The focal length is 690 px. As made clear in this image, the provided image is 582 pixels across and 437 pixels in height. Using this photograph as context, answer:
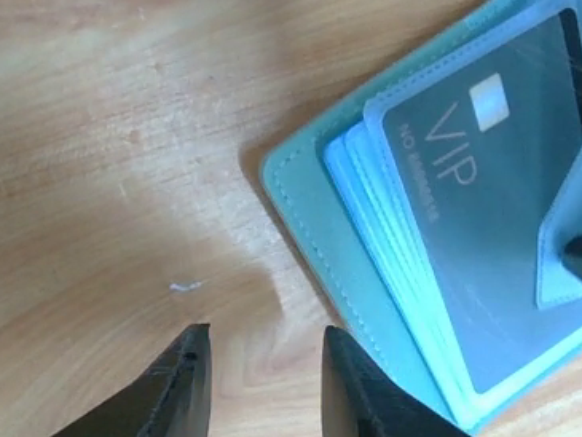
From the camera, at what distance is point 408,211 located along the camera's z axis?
0.159 metres

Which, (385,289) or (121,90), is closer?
(121,90)

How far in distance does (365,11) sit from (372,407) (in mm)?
92

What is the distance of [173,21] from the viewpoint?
139 millimetres

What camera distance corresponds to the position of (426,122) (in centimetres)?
15.4

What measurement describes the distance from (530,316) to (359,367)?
8.4 centimetres

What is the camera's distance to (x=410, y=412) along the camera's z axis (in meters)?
0.096

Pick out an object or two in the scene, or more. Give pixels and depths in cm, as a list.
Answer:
- holder (300,188): 15.4 cm

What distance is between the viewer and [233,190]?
151 millimetres

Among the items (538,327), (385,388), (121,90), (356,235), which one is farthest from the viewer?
(538,327)

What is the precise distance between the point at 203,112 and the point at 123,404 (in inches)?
2.72

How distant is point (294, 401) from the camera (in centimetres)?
17.0

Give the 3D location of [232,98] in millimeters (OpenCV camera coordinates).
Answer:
(-13, -25, 147)

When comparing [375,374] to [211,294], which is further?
[211,294]

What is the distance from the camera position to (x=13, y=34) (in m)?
0.128

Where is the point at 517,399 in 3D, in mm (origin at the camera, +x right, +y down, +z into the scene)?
(63, 51, 192)

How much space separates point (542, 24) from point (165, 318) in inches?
4.29

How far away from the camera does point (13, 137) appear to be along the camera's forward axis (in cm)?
13.1
